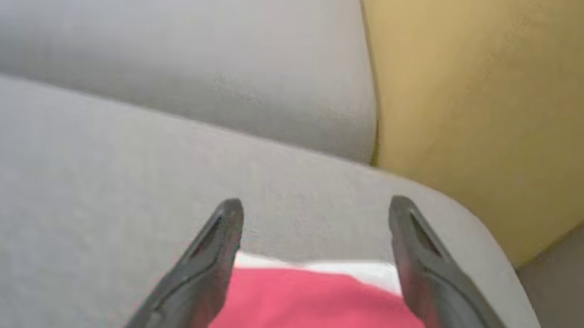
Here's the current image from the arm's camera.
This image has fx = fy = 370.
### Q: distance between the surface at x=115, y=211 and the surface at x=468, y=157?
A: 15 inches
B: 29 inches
A

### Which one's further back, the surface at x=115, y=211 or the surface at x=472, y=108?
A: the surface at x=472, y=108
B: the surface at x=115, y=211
A

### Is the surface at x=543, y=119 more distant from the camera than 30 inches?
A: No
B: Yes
A

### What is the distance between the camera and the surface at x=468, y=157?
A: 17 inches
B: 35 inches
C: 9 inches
A

